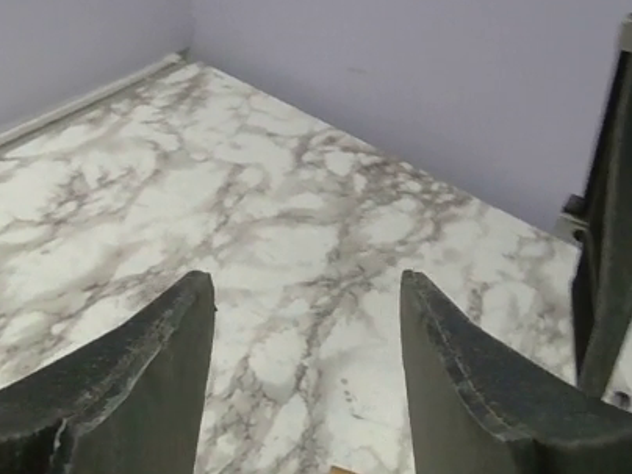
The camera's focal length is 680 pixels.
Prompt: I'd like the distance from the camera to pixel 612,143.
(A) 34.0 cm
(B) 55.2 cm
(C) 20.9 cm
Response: (C)

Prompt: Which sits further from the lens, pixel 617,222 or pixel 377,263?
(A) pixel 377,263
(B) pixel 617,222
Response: (A)

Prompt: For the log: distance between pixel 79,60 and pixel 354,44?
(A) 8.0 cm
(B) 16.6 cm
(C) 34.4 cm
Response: (C)

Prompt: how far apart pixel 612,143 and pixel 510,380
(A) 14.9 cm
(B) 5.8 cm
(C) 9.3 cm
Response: (A)

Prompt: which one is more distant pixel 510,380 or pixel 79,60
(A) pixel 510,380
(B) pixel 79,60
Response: (B)

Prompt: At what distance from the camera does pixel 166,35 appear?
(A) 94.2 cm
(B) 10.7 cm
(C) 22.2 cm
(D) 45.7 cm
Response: (A)

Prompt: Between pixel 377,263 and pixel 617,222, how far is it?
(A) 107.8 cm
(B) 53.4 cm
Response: (B)

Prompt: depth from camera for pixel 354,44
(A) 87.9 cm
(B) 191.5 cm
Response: (A)

